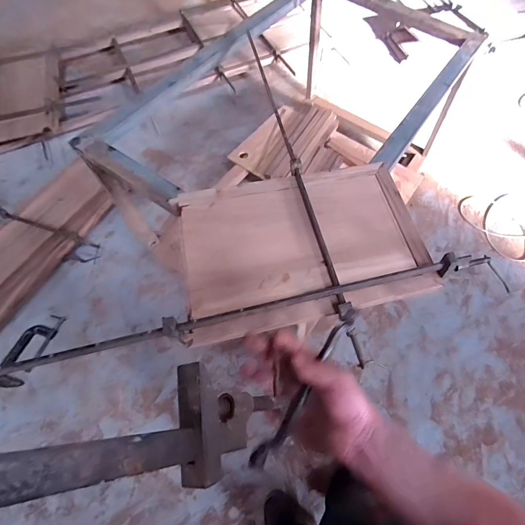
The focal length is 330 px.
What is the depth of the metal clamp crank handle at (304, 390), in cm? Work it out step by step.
Endpoints: (355, 309), (255, 468)
Real size: about 20.7 cm
Apparent size = sqrt((355 - 255)^2 + (468 - 309)^2) = 188 px
Distance = focal length * real size / apparent size = 330 * 20.7 / 188 = 36.3 cm
